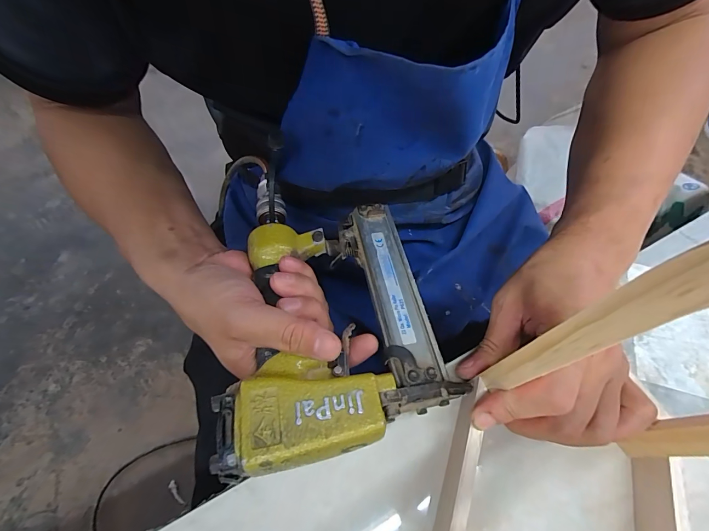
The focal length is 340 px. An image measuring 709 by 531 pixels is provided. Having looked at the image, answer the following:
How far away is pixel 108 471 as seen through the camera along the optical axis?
0.813m

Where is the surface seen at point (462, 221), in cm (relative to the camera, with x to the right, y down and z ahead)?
(13.3, -5.5, 41.8)

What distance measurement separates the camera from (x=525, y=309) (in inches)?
8.99

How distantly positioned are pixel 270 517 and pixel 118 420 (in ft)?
2.959

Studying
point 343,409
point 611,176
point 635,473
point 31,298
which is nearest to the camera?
point 343,409

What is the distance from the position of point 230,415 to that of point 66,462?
0.992 m

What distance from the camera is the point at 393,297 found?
0.828 ft

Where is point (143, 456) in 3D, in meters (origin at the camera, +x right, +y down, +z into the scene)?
(-0.520, 0.473, 0.835)

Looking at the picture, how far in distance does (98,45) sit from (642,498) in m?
0.479

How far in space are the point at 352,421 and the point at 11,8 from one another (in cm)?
34.4

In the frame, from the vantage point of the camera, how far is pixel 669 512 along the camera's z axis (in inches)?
7.40

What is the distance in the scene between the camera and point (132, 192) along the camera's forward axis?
0.274 m

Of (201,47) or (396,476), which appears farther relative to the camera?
(201,47)

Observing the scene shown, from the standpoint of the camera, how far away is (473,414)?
202 mm

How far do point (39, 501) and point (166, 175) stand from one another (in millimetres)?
990

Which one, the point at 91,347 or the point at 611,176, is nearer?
the point at 611,176

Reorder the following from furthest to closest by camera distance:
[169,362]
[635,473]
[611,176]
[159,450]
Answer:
1. [169,362]
2. [159,450]
3. [611,176]
4. [635,473]

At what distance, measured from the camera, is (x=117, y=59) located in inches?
10.23

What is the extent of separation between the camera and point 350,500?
8.32 inches

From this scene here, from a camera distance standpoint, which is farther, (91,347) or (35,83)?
(91,347)

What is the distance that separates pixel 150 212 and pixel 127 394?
862mm

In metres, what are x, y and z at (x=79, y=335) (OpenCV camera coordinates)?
(-0.823, 0.211, 1.013)

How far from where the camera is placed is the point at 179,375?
3.081 ft
